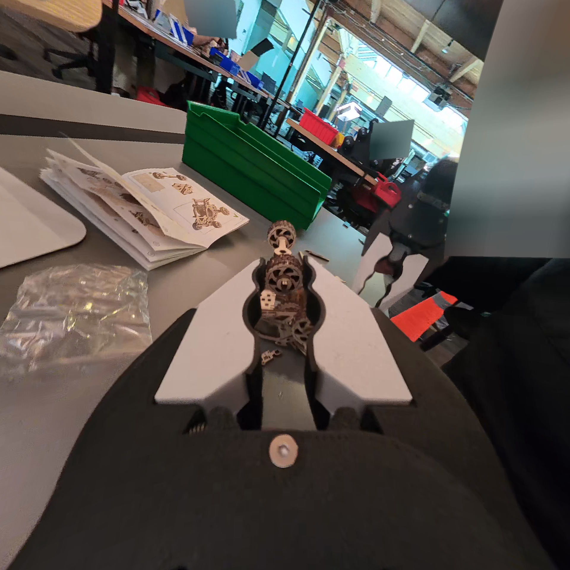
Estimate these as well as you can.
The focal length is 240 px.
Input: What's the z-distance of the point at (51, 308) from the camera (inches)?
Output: 6.3
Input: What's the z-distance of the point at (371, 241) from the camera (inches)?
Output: 12.4
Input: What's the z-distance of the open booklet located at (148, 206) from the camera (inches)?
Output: 9.5
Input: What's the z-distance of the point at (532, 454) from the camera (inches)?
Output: 7.6
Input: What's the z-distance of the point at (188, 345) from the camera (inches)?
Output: 3.1
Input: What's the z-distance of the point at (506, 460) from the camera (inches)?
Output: 8.0
